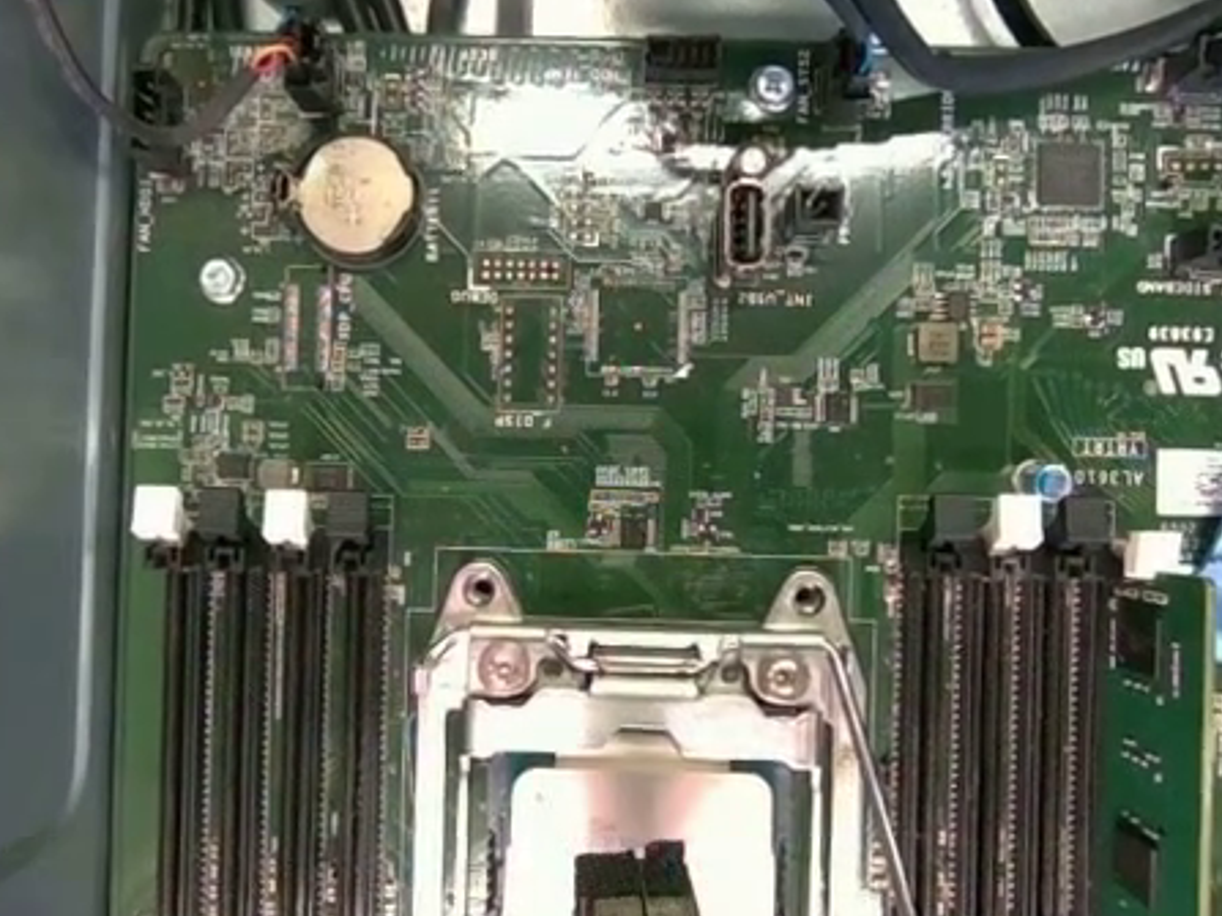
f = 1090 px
From the camera's view, which side of the green memory stick at (1152,802) should I push, left or right, to slide it toward the coin battery at (362,198)? Answer: Right.
If this photo were printed on thin paper and viewed from the printed side, on which side would the coin battery at (362,198) be: left or right? Answer: Left.
If a banner gradually covered the image from the bottom up, which of the coin battery at (362,198) or the green memory stick at (1152,802) would be hidden first? Answer: The green memory stick.
